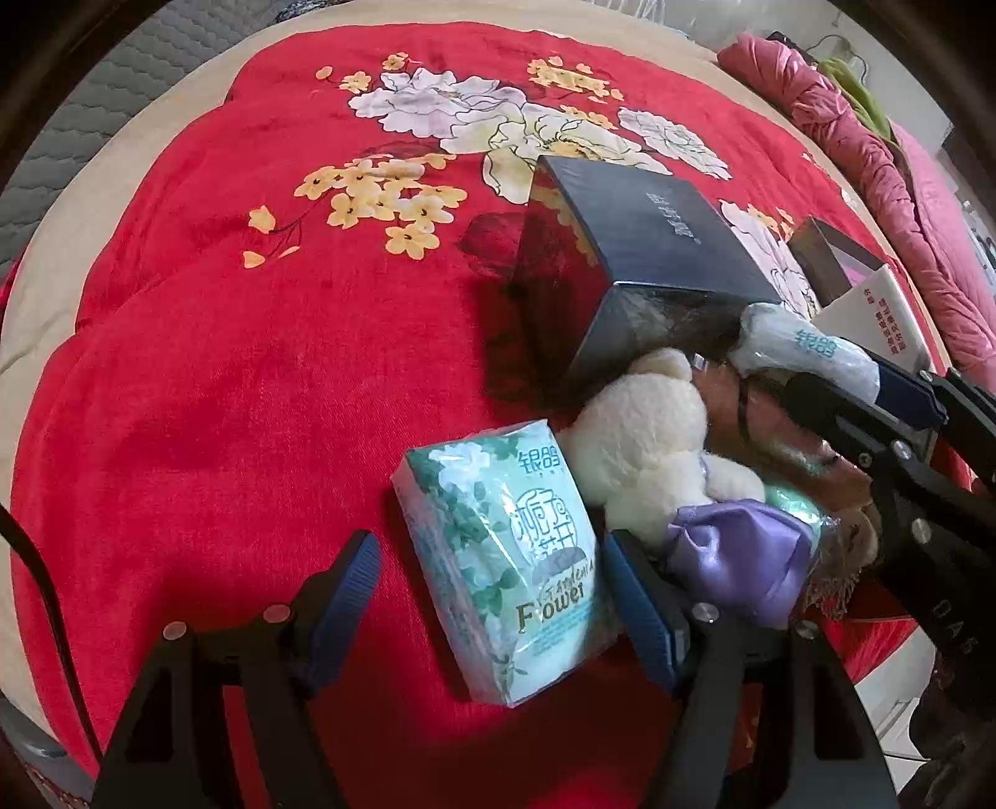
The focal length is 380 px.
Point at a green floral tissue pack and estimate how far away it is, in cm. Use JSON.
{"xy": [496, 518], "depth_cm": 10.0}
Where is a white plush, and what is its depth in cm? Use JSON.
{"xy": [634, 456], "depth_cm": 10.5}
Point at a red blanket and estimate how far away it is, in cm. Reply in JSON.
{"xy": [278, 327], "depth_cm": 13.1}
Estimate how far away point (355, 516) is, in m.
0.116
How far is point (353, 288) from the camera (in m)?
0.142
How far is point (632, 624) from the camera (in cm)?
8.6
